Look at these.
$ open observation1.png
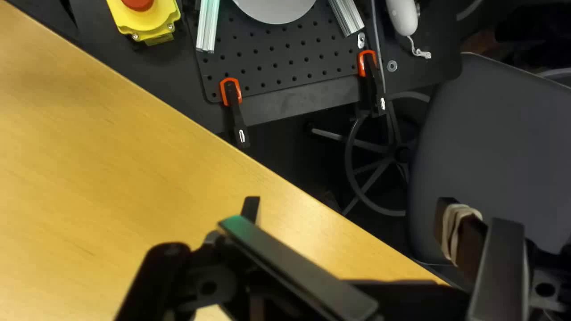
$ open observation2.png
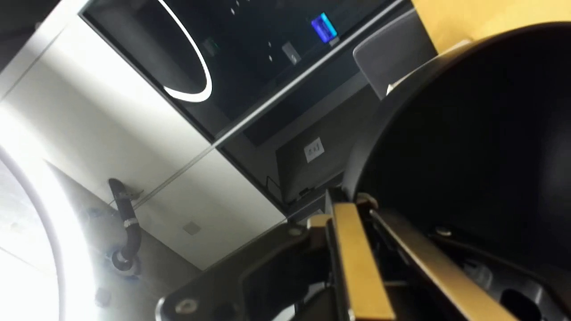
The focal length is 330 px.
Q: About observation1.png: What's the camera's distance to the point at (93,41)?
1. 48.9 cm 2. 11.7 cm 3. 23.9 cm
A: 1.
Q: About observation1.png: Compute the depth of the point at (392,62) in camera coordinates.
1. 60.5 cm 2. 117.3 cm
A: 1.
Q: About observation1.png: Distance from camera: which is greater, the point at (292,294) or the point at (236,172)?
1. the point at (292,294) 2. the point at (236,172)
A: 2.
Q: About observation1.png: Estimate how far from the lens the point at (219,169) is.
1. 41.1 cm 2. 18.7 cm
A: 1.
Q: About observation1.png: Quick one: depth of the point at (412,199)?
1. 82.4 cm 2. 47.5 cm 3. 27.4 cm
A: 1.
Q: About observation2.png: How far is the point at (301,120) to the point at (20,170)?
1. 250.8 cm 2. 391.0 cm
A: 1.
